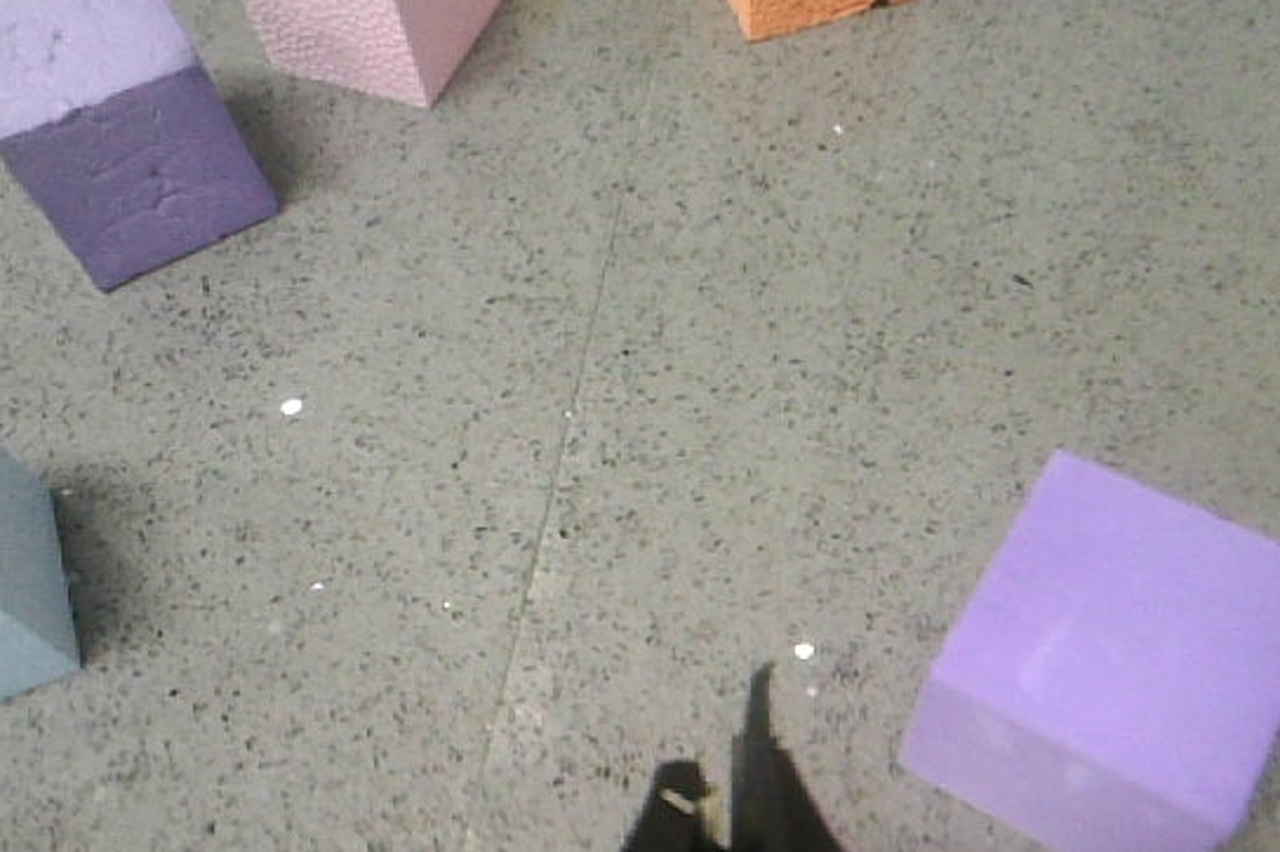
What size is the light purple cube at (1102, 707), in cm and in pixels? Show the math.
True size ≈ 8.0 cm
Edges: (1043, 844), (1192, 504)
Size in pixels = √((1192 - 1043)² + (844 - 504)²) = 371 px
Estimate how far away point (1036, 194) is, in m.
0.355
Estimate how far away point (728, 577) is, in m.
0.298
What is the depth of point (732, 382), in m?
0.327
